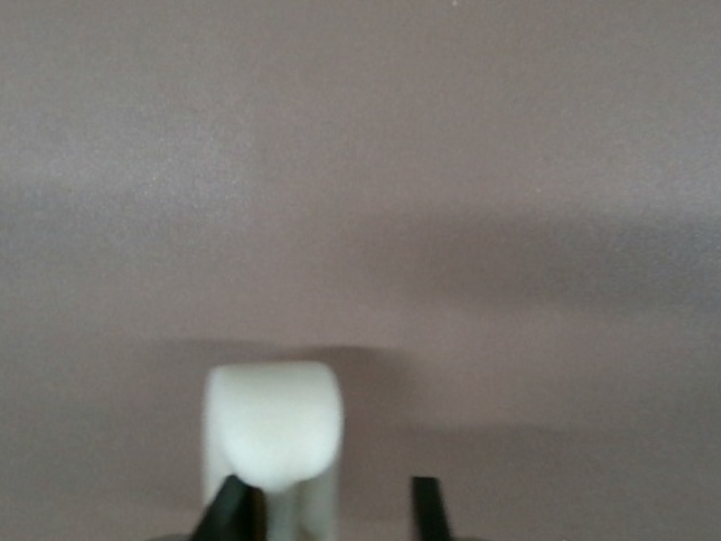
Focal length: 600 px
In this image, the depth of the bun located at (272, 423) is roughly 14.3 cm.
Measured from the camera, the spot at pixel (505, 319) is 19.1 cm away.
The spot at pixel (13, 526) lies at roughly 20.3 cm from the camera.
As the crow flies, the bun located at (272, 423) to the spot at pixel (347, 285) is 6.1 cm.
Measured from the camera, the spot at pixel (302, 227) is 19.1 cm away.
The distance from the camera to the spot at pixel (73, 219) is 19.3 cm.
